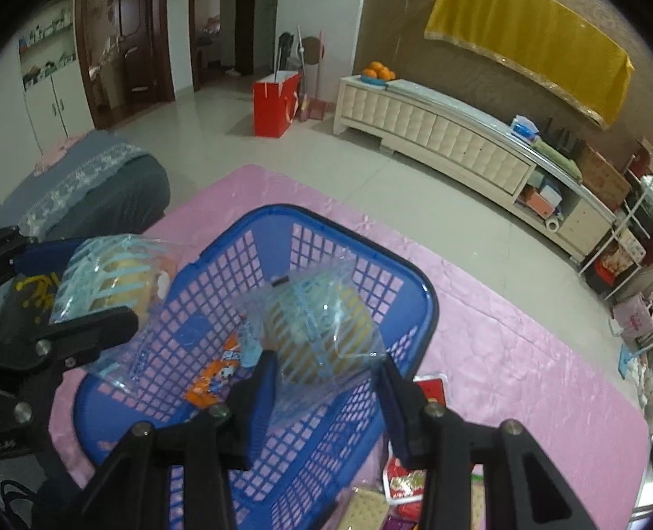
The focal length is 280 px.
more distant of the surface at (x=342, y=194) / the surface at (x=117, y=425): the surface at (x=342, y=194)
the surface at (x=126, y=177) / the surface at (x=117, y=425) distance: 58.5 centimetres
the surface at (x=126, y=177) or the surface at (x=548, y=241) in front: the surface at (x=126, y=177)
